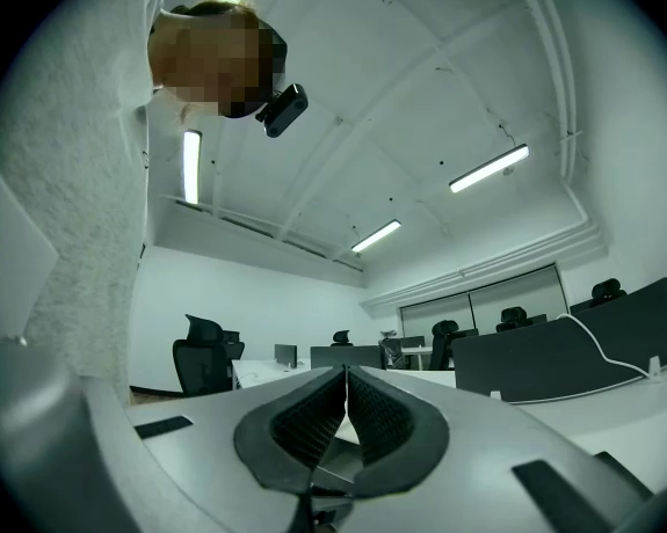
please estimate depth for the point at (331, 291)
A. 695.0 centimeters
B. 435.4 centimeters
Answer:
B
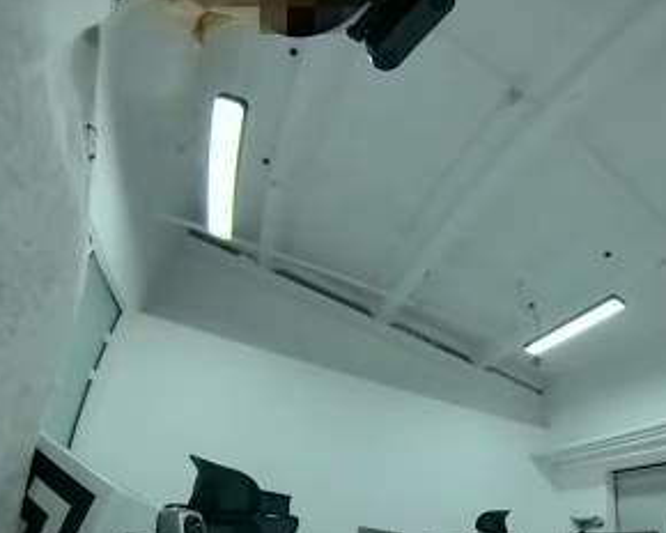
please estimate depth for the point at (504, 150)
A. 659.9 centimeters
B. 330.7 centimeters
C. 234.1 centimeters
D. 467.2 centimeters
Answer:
C
